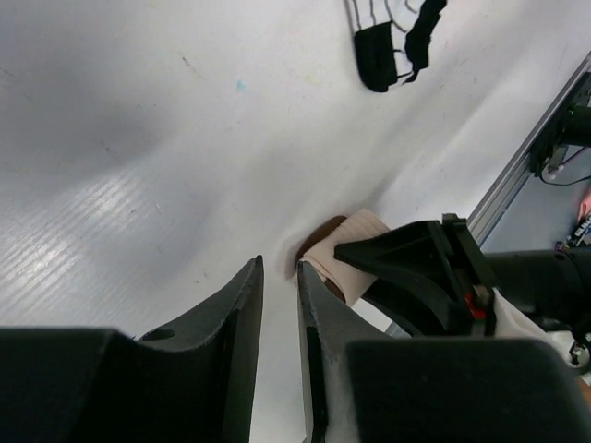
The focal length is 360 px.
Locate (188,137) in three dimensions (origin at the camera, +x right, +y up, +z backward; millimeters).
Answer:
(-62, 51, -214)

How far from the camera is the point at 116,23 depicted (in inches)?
6.79

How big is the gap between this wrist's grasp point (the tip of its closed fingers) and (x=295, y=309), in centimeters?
19.0

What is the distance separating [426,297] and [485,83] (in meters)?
0.31

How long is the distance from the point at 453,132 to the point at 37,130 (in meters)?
0.39

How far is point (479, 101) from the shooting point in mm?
418

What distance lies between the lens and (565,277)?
23.0cm

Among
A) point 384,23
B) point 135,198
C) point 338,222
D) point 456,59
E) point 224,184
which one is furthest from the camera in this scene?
point 456,59

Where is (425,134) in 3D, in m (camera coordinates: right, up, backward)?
(0.134, 0.092, -0.369)

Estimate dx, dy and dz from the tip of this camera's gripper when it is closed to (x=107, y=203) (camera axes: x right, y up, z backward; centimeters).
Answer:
(-9.6, 2.9, -4.7)

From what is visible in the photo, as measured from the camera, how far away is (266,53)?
227mm

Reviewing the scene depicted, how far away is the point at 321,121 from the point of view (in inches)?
10.83

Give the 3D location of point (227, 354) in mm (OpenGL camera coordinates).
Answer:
(-12, -25, -67)

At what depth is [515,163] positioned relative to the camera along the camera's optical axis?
546mm

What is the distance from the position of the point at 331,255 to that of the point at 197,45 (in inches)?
6.84

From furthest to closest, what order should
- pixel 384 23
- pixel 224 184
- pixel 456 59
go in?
pixel 456 59
pixel 384 23
pixel 224 184

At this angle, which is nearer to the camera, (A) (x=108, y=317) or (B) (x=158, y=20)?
(B) (x=158, y=20)

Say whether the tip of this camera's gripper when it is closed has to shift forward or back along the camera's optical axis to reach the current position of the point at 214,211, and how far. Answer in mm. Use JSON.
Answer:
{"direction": "forward", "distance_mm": 92}

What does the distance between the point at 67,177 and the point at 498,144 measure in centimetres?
50.8

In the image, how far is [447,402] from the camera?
0.098ft

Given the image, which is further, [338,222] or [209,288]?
[338,222]

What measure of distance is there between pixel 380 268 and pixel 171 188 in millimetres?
157

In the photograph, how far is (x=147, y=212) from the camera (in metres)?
0.21

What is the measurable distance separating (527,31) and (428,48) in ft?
0.77

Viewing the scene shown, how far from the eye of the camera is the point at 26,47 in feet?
0.51

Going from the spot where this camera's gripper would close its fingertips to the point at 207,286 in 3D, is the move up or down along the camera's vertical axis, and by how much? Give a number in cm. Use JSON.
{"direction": "down", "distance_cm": 2.7}
